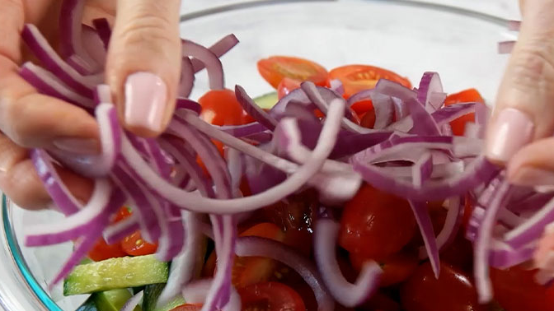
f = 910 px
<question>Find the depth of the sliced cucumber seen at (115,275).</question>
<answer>33.3 centimeters</answer>
